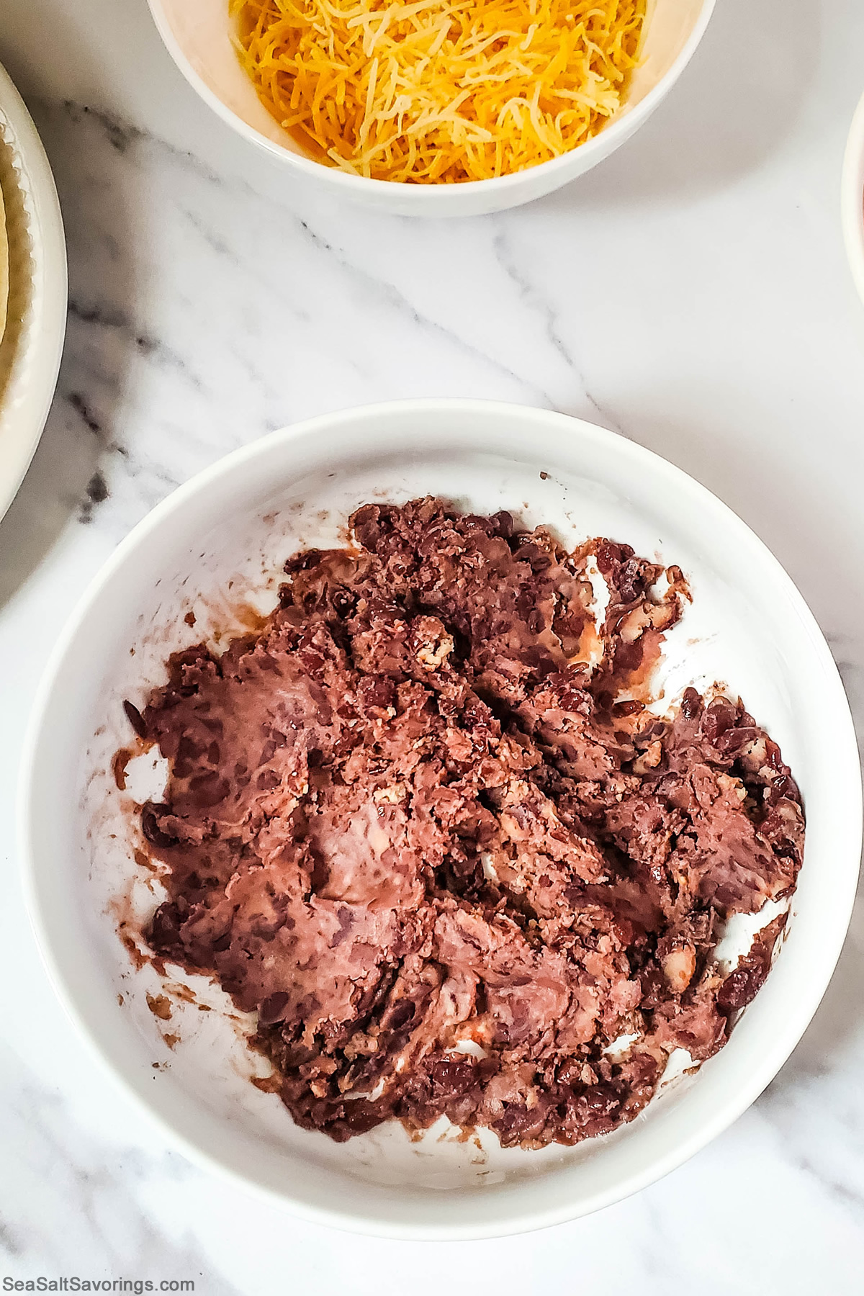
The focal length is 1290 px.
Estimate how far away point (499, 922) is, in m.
0.32
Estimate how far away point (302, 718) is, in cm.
32.8
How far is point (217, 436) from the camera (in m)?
0.35
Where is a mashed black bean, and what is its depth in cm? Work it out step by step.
Pixel: (466, 831)
Edges: (254, 634), (700, 1059)
Apparent size = √((700 − 254)² + (1059 − 634)²) = 616 px
Physical size ≈ 15.5 cm
Distance = focal length × physical size / apparent size = 1290 × 15.5 / 616 = 32.5 cm
